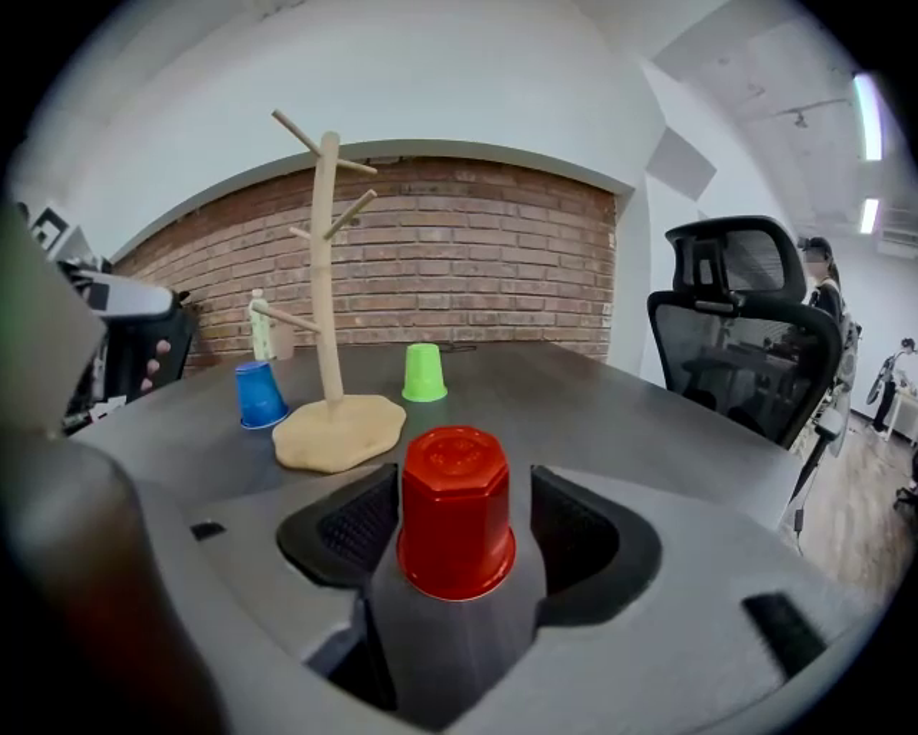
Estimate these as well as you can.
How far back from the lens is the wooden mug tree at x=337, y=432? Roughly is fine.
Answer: ~21 cm
